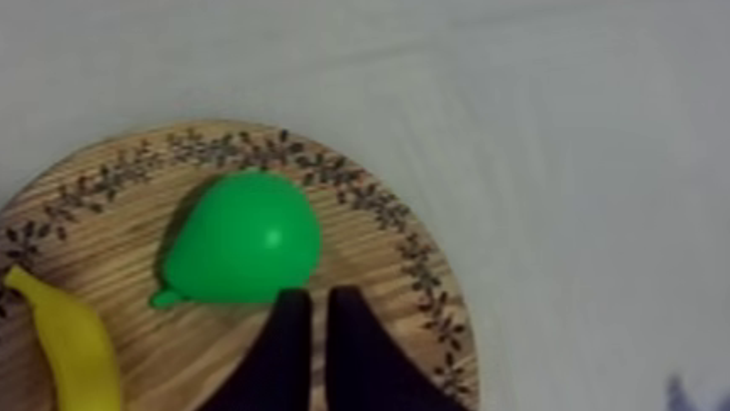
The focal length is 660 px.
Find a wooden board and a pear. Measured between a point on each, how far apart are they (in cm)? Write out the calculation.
Wooden board: pixel (78, 229), depth ≈ 35.3 cm
Pear: pixel (244, 254), depth ≈ 33.7 cm
Difference across the image ≈ 9.7 cm
Depth difference = 35.3 - 33.7 = 1.6 cm
Straight-line distance = √(difference across the image² + depth difference²) = √(9.7² + 1.6²) = 9.8 cm
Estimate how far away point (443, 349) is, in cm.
41.8
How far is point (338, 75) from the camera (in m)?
0.45
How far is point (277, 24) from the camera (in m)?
0.44
